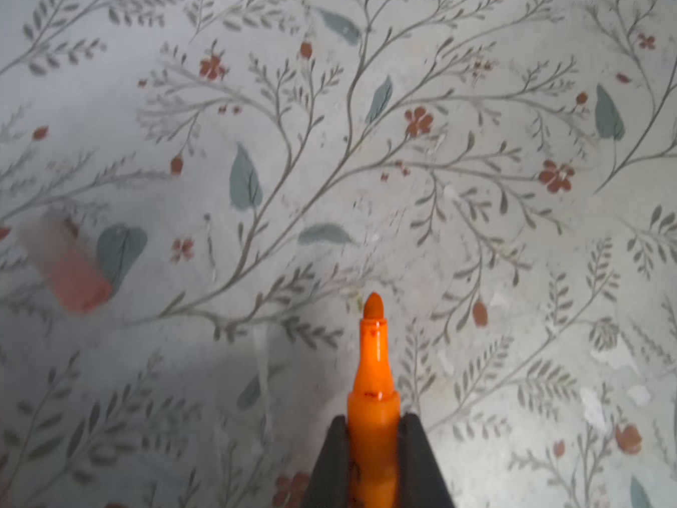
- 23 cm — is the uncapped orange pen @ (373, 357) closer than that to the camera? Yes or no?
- yes
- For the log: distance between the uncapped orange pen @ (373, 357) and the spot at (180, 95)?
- about 15.1 cm
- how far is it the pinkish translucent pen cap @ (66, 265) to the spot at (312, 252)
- about 9.9 cm
